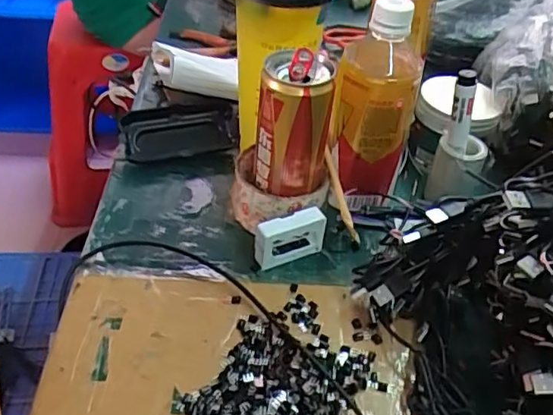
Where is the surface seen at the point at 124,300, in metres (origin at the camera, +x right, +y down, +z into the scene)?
(-0.112, 0.069, 0.428)

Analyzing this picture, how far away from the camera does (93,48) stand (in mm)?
1298

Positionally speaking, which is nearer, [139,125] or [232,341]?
[232,341]

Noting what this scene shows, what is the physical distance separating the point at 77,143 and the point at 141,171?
965 millimetres

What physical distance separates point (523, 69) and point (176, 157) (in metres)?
0.346

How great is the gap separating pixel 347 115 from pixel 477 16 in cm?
37.0

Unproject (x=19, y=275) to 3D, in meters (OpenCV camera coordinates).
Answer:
(-0.451, 0.119, 1.018)

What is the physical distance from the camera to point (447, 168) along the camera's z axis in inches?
20.53

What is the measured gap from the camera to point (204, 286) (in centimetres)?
44.4

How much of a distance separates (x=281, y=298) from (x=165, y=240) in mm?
110

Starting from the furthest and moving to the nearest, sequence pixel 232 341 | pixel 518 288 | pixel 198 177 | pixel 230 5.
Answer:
pixel 230 5 > pixel 198 177 > pixel 232 341 > pixel 518 288

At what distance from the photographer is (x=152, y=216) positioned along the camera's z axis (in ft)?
1.641

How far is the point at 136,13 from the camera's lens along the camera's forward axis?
3.809 feet

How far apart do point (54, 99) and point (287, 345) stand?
1.163 meters

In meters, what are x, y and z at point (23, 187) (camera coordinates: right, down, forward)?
(-0.678, -0.054, 1.548)

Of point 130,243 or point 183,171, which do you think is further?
point 183,171

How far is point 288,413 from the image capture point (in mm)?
358

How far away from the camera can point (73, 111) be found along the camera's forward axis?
136.8cm

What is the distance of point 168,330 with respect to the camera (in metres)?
0.410

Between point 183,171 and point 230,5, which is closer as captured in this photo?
point 183,171

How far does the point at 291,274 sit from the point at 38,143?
5.045 feet

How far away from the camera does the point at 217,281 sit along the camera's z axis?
1.463 feet

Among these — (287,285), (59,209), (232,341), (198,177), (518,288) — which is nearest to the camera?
(518,288)
